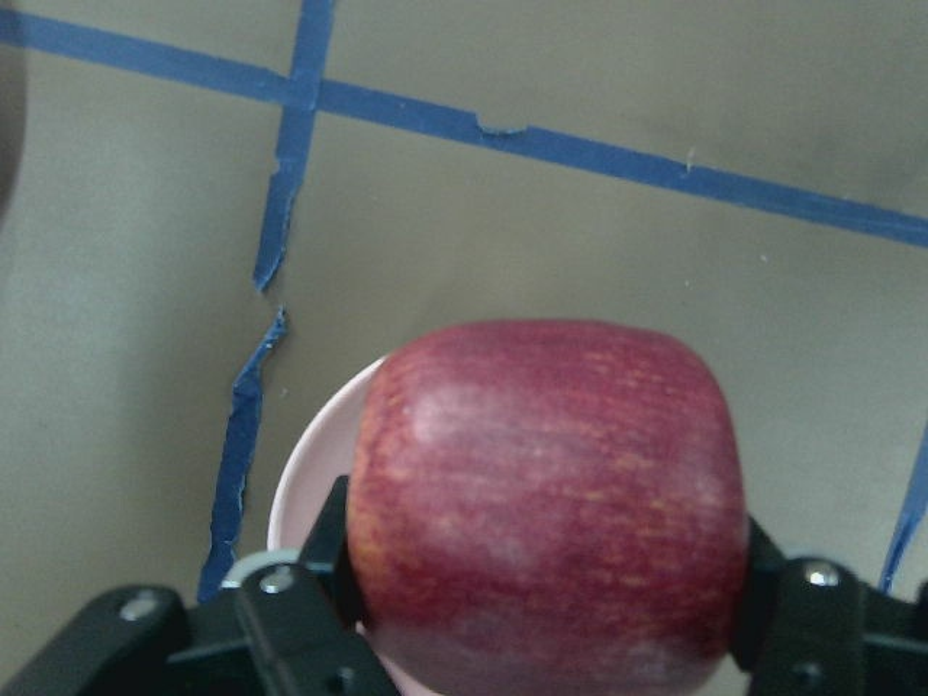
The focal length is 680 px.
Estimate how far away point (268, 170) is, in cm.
21.1
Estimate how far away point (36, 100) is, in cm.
20.2
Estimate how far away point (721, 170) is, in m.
0.23
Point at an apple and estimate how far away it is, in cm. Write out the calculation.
Location: (548, 515)
Opposite edges: (347, 508), (744, 508)
Size in pixels = 744 − 347 = 397 px
Physical size ≈ 6.9 cm
Depth = focal length × physical size / size in pixels = 680 × 6.9 / 397 = 11.8 cm
